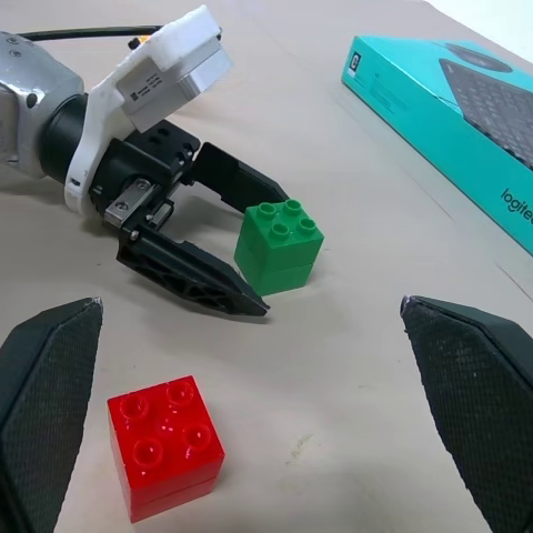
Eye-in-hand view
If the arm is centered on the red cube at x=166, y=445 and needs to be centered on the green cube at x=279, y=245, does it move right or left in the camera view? right
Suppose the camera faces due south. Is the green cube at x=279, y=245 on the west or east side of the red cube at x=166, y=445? west
